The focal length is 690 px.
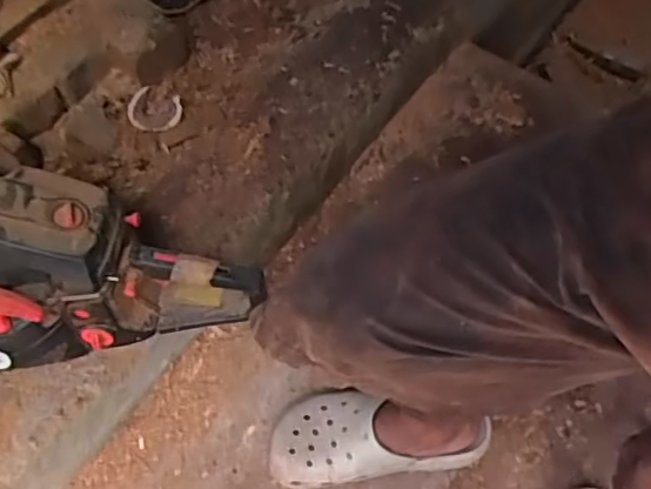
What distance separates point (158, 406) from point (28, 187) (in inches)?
14.64

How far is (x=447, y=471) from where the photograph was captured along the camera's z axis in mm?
894

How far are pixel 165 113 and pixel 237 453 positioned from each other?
524mm

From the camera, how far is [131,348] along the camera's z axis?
844 millimetres

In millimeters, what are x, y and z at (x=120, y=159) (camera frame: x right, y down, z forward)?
(-302, -125, 1021)

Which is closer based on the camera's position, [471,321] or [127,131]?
[471,321]

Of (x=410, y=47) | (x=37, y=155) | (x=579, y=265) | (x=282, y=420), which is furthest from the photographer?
(x=410, y=47)

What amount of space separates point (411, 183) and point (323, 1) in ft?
1.28

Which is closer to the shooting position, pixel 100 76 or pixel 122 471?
pixel 122 471

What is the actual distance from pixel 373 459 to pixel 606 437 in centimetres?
50.2

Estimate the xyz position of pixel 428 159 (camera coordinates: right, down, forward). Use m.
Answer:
(0.177, -0.146, 1.192)

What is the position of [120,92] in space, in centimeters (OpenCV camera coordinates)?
(-32.8, -24.3, 110.9)

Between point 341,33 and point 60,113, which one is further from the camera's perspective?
point 341,33

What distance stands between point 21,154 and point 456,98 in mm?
726

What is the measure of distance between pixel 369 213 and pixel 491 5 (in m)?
0.63

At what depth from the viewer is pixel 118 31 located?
1083mm

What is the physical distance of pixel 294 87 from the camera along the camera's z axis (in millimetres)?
1069

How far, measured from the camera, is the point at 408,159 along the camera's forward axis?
1189 mm

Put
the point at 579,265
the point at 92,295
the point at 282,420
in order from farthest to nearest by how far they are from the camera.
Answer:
the point at 282,420 → the point at 92,295 → the point at 579,265

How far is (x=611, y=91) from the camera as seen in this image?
2.08 m

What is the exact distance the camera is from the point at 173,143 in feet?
3.40

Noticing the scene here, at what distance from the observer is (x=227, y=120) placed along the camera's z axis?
3.423 feet

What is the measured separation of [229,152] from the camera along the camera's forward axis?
1.00 metres
